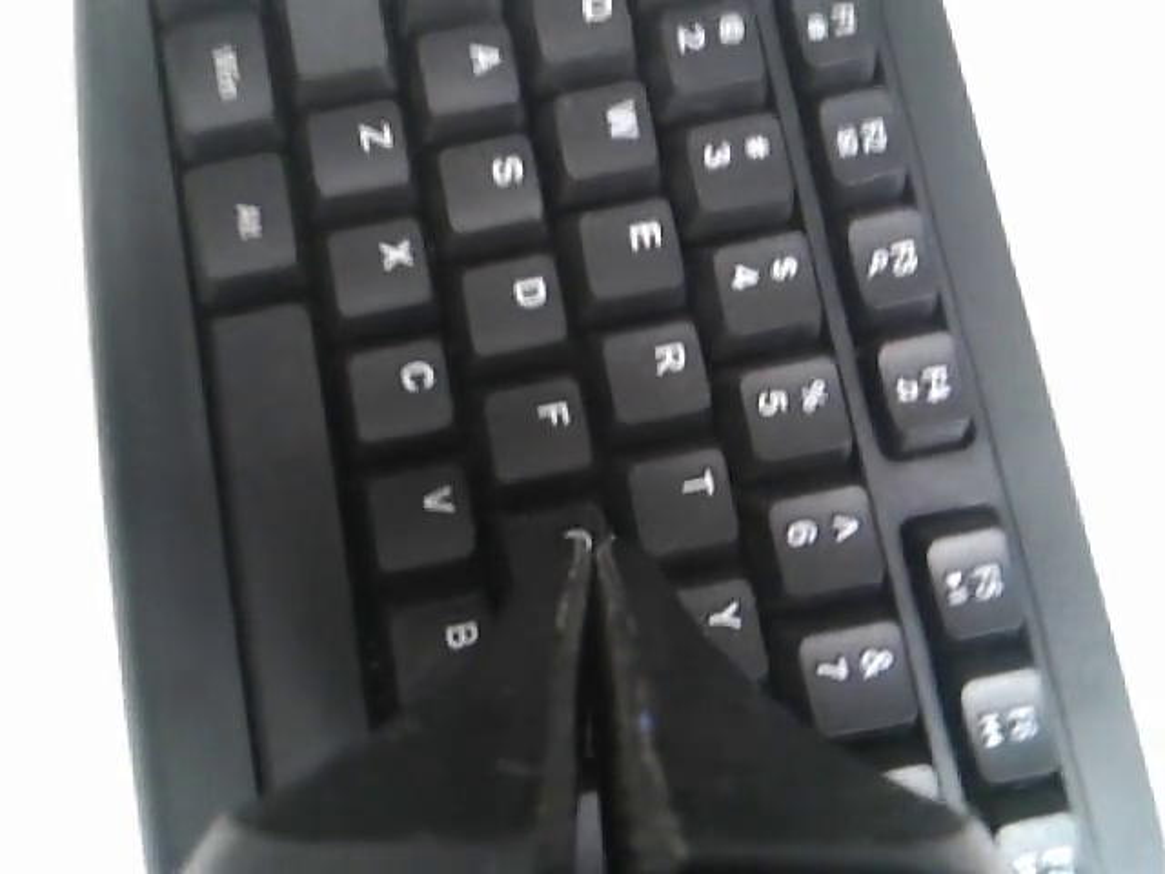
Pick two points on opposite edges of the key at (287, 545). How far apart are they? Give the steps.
Actual span ≈ 1.7 cm
Edge pixels: (232, 553), (342, 538)
Apparent span = sqrt((342 - 232)^2 + (553 - 538)^2) = 111 px
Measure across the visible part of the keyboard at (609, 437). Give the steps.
Actual span ≈ 14.5 cm
Edge pixels: (102, 437), (1056, 437)
Apparent span = 1056 - 102 = 954 px
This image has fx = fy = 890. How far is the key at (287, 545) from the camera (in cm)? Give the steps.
Depth = focal length * actual span / apparent span = 890 * 1.7 / 111 = 13.6 cm
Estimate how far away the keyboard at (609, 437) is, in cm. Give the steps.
Depth = focal length * actual span / apparent span = 890 * 14.5 / 954 = 13.5 cm
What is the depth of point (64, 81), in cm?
16.2
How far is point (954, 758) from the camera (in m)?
0.126
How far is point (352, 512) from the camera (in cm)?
13.3
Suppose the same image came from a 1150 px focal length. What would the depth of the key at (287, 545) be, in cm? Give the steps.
Depth = focal length * actual span / apparent span = 1150 * 1.7 / 111 = 17.6 cm
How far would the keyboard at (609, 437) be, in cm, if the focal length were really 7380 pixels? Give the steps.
Depth = focal length * actual span / apparent span = 7380 * 14.5 / 954 = 112.2 cm
